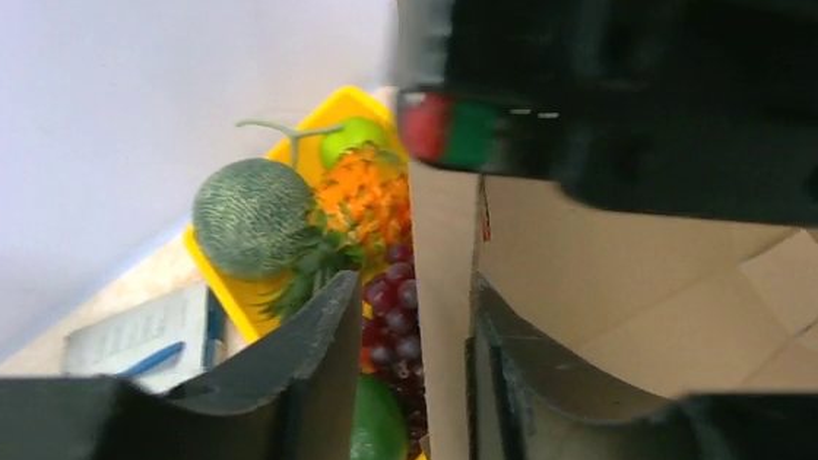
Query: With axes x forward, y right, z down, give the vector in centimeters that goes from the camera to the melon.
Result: (50.8, -13.5, -0.4)
